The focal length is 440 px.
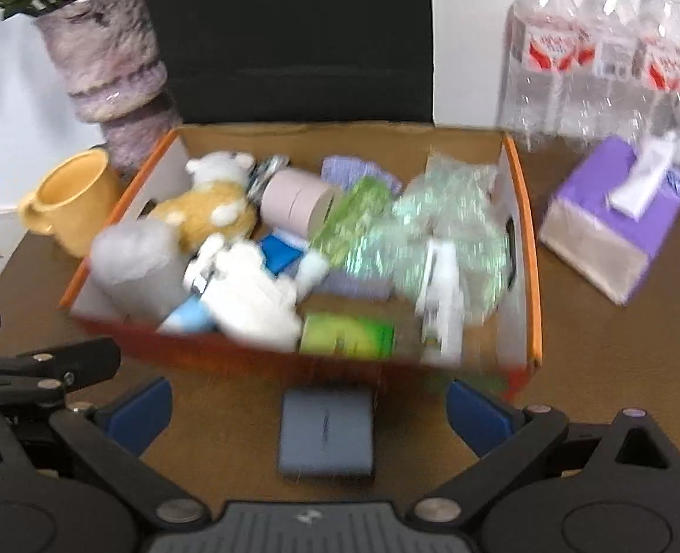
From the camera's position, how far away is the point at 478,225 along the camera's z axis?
1.043ft

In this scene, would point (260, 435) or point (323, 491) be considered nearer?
point (323, 491)

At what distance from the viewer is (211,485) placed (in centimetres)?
26.7

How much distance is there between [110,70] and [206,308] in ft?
0.928

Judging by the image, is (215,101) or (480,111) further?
(480,111)

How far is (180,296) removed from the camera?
0.332 metres

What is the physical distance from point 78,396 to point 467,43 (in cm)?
52.4

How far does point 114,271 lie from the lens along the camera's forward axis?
11.94 inches

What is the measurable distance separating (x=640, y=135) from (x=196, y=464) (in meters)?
0.575

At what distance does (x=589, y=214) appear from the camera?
11.90 inches

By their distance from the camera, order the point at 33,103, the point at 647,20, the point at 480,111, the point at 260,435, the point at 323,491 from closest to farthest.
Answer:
the point at 323,491, the point at 260,435, the point at 647,20, the point at 480,111, the point at 33,103

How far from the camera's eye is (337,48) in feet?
1.106

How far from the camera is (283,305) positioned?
1.018ft

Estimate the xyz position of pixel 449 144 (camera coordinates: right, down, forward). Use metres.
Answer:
(0.101, -0.120, 0.382)

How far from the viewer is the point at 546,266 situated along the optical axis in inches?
13.98

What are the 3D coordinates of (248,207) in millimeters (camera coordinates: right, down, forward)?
(-79, -60, 373)

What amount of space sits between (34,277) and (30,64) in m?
0.357

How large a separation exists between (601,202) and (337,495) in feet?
0.954

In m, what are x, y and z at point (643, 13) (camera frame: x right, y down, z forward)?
(0.326, -0.273, 0.317)

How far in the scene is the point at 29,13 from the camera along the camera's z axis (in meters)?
0.318

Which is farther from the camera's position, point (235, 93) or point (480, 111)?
point (480, 111)

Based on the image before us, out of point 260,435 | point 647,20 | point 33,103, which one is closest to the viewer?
point 260,435

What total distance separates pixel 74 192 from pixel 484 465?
505 millimetres
